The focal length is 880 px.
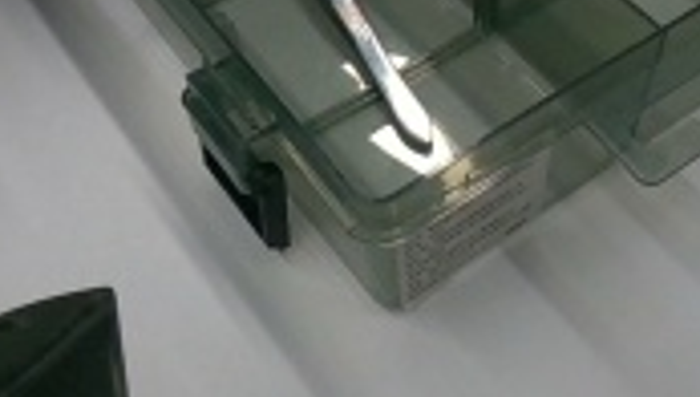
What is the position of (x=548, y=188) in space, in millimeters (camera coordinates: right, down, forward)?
(40, -2, 171)

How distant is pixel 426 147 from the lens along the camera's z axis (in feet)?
0.632

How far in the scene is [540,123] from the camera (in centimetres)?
14.6

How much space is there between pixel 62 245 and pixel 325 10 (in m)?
0.082

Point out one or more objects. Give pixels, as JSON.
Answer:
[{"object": "smoky clear plastic organizer box", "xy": [596, 42]}]

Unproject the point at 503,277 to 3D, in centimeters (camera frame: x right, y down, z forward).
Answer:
(3.1, 1.6, 17.5)

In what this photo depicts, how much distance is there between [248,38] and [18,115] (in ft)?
0.176

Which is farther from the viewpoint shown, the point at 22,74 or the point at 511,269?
the point at 22,74

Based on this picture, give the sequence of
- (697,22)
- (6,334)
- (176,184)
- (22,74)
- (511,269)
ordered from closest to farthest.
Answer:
1. (6,334)
2. (697,22)
3. (511,269)
4. (176,184)
5. (22,74)

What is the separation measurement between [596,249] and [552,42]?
0.149 ft

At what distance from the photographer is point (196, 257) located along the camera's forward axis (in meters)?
0.185

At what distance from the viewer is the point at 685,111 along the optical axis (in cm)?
15.6

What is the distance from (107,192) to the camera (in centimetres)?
19.6

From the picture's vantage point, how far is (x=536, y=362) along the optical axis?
0.538 feet

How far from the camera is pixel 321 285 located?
178mm

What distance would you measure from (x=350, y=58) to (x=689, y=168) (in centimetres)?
8.2

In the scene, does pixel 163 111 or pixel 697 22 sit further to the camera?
pixel 163 111

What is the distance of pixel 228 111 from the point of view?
6.33 inches
